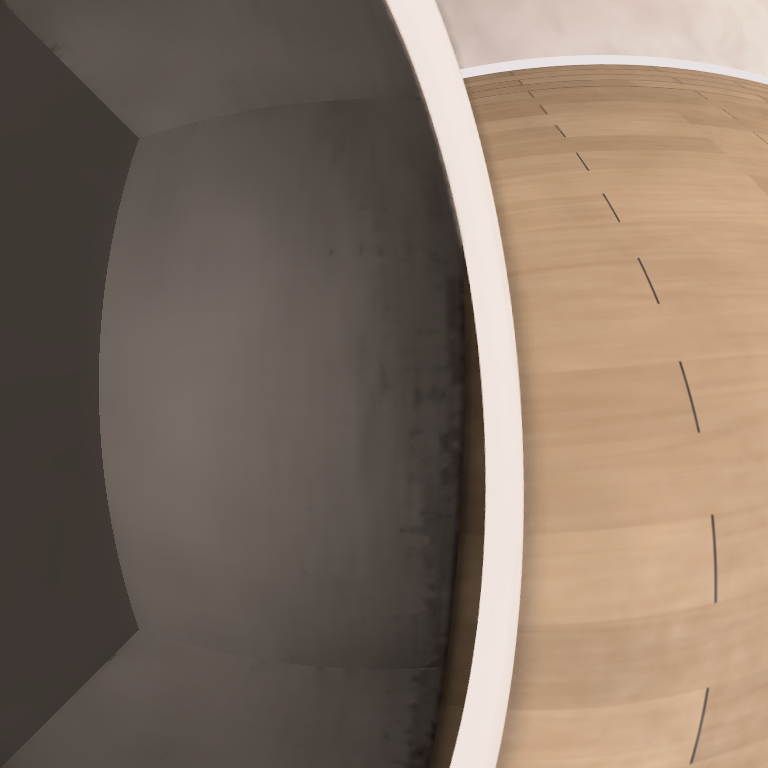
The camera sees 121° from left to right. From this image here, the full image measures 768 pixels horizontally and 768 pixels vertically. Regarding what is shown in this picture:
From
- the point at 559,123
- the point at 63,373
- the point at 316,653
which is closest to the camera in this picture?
the point at 63,373

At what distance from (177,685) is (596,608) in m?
0.531

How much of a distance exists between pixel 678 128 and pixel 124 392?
1.751 meters

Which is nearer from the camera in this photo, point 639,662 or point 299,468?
point 299,468

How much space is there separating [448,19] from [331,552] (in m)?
2.952

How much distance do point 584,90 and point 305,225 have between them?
1.978 m

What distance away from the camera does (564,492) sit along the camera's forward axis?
1.622 feet

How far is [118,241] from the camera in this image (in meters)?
0.084

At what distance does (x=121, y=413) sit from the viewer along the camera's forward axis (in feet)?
0.280

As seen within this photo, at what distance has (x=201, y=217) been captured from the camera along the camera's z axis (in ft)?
0.382

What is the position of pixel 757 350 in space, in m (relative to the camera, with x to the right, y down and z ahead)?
(0.729, -0.065, 0.436)

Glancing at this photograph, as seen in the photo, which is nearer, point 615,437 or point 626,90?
point 615,437

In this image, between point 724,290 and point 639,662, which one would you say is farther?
point 724,290

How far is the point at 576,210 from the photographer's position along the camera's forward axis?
779 mm

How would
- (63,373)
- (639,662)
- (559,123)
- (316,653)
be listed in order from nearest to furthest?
(63,373)
(316,653)
(639,662)
(559,123)

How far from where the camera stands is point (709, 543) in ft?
1.157

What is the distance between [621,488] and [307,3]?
707mm

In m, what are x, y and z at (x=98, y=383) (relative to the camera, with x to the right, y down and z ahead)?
(-0.079, 0.000, 0.079)

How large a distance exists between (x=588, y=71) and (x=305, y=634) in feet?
8.584

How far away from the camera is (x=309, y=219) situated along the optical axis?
191 mm

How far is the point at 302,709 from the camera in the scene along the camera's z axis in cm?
13.3

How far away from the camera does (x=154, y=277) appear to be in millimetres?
98

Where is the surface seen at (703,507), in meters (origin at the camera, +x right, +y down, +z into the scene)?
(0.493, 0.191, 0.383)
